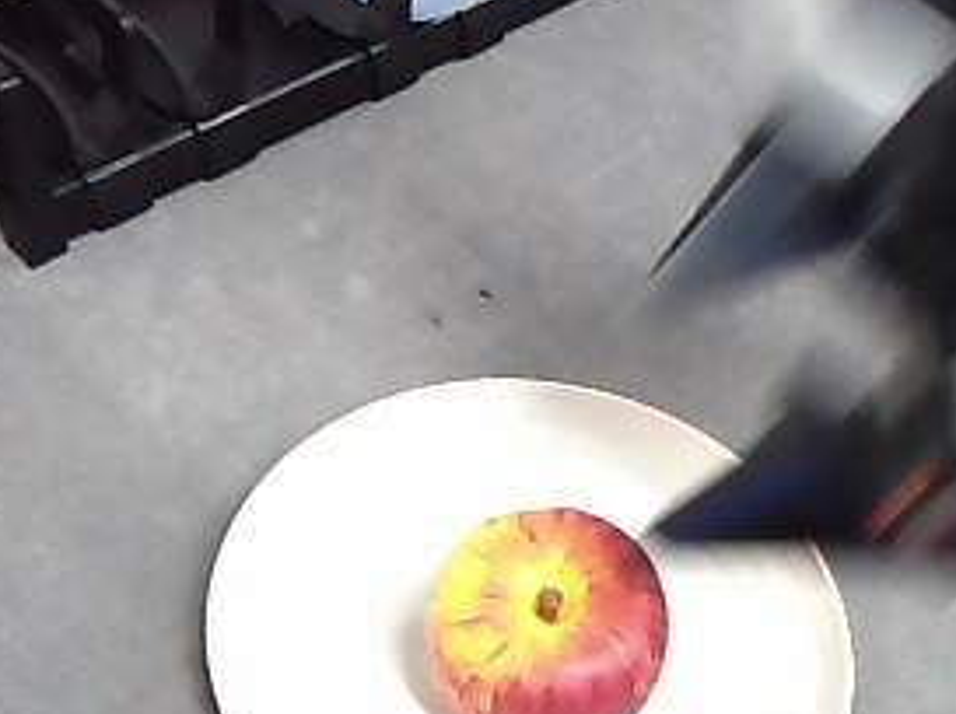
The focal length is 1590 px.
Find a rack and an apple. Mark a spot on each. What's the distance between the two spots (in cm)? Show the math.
Rack: at (131, 71), depth ≈ 56.3 cm
Apple: at (551, 621), depth ≈ 45.7 cm
Offset across the image ≈ 24.7 cm
Depth offset = 56.3 − 45.7 = 10.6 cm
Distance = √(offset across the image² + depth offset²) = √(24.7² + 10.6²) = 26.9 cm
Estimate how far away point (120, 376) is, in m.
0.538
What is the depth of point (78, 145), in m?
0.556
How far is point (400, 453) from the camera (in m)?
0.531
